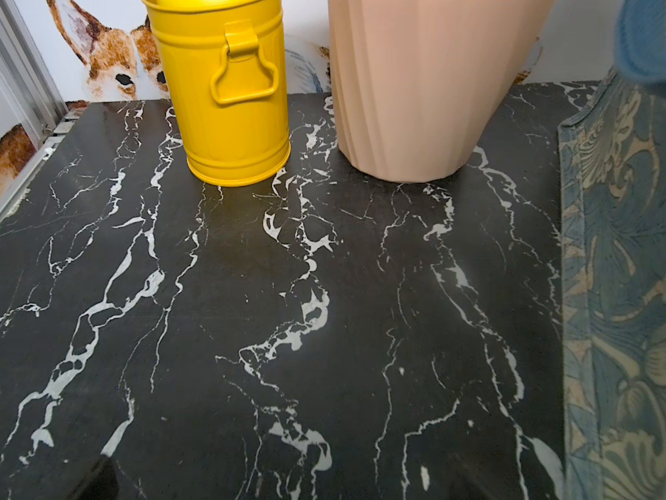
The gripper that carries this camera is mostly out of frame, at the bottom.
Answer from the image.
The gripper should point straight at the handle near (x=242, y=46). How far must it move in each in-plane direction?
left: 0.024 metres, up: 0.106 metres
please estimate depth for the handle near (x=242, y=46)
approximately 0.211 metres
